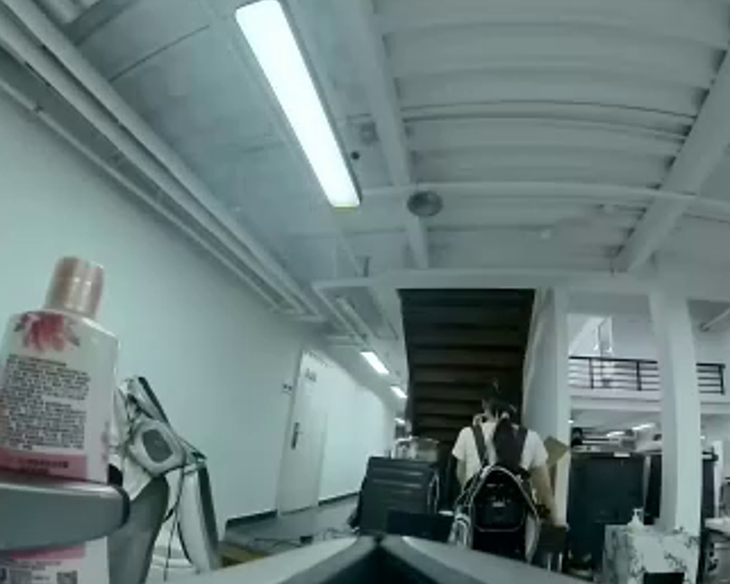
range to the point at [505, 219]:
2594mm
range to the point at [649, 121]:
1574mm
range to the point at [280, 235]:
3233mm
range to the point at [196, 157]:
2433mm
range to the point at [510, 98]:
1738mm
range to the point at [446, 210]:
2626mm
